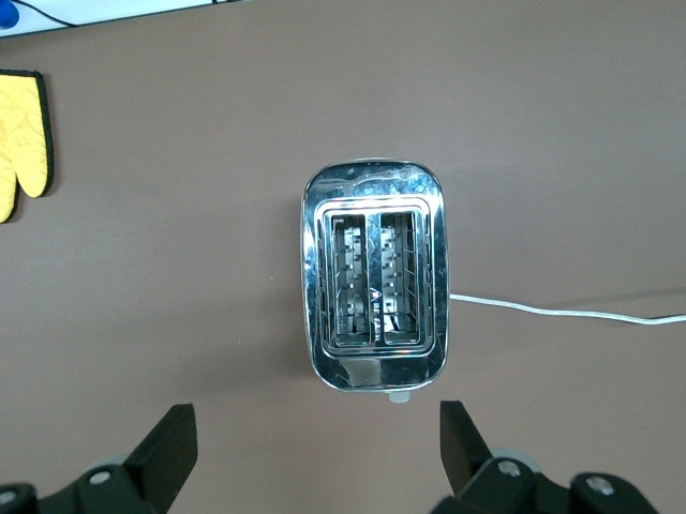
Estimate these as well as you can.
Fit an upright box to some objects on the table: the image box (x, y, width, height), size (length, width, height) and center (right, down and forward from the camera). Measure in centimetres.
- silver toaster: [301, 160, 148, 242]; [26.7, 15.2, 18.2]; [3.8, 3.0, 52.3] cm

